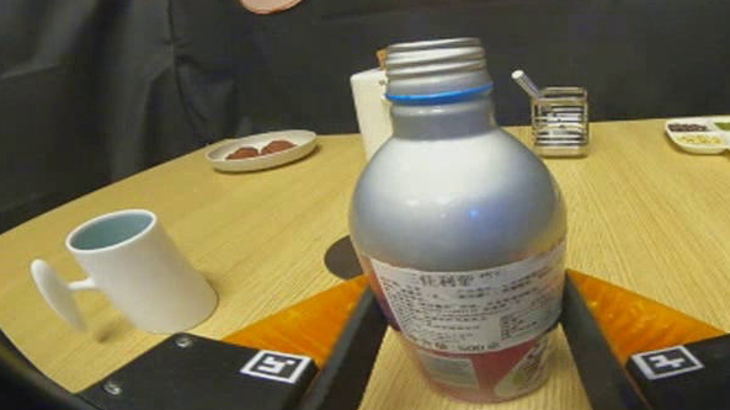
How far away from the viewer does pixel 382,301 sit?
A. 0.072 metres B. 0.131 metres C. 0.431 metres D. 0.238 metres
B.
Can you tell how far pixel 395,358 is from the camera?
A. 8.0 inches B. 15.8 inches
A.
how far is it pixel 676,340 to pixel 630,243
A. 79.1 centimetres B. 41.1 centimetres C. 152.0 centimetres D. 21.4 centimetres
D.
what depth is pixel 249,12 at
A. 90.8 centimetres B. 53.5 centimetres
A.
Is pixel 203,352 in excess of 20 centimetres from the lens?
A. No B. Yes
A.
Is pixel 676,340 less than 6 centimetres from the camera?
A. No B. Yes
A.
